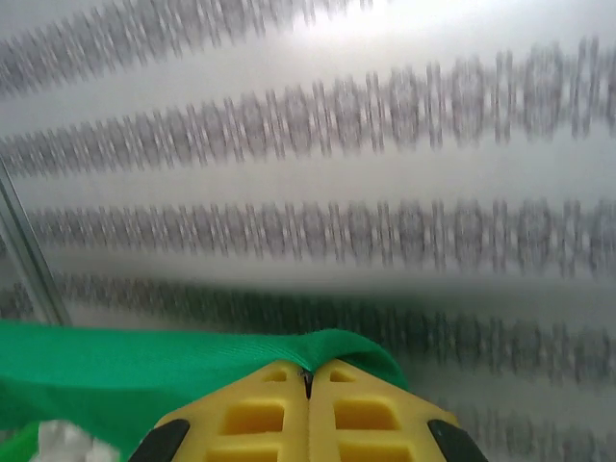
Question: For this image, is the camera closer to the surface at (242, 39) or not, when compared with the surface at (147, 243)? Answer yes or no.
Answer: yes

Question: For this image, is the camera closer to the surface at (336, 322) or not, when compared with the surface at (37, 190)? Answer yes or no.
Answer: yes

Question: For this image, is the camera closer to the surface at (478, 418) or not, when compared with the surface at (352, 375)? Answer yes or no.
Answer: no

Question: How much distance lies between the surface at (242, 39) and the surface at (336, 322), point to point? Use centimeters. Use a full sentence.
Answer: The straight-line distance between the surface at (242, 39) and the surface at (336, 322) is 36.9 cm.

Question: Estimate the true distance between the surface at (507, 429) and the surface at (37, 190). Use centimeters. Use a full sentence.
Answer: Measured in 3D, the distance from the surface at (507, 429) to the surface at (37, 190) is 84.5 cm.

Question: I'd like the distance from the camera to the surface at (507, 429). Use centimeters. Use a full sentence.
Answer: The scene depth at the surface at (507, 429) is 46.4 cm.

